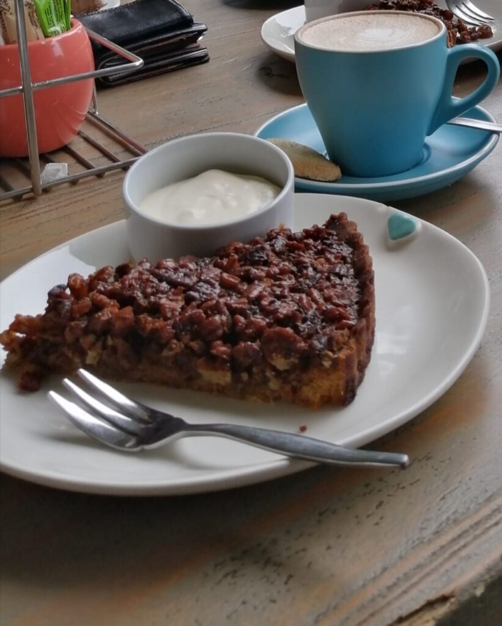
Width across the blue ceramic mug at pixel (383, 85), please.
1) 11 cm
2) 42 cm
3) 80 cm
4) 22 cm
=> 1)
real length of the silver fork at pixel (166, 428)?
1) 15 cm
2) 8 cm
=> 1)
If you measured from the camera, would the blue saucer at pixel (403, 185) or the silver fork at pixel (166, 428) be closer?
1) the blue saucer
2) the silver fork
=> 2)
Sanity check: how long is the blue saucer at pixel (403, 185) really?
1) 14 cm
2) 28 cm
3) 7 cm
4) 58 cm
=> 1)
